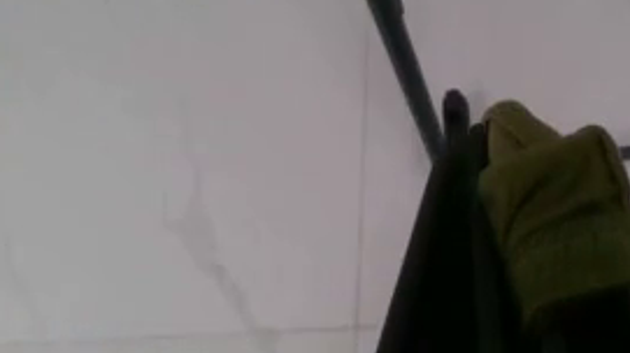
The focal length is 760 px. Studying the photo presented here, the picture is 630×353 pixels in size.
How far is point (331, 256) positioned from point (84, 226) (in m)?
0.417

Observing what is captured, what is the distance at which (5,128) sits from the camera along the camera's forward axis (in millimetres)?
1414

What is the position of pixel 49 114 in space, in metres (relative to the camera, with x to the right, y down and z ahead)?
(-0.453, -0.108, 1.399)

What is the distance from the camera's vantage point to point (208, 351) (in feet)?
3.648

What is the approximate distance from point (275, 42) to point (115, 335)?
53.9cm

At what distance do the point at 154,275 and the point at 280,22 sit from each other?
1.579ft

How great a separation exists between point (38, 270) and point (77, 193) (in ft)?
0.443

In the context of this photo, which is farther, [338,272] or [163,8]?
[163,8]

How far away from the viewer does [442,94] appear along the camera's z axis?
3.860ft

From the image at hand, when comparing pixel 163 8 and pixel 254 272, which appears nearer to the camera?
pixel 254 272

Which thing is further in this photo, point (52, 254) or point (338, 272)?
point (52, 254)

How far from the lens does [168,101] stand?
133.8 cm

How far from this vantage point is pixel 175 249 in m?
1.203

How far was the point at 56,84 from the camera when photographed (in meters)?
1.426

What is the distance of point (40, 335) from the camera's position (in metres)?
1.206

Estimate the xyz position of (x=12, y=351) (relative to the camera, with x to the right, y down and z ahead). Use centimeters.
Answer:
(-44.2, 26.1, 120.8)

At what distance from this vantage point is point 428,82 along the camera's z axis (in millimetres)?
1190

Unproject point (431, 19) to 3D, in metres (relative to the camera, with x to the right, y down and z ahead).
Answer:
(0.197, -0.263, 1.253)

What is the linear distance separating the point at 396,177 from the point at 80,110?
58.9cm

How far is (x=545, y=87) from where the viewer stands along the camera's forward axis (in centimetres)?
113.5

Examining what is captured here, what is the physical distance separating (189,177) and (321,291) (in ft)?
1.006
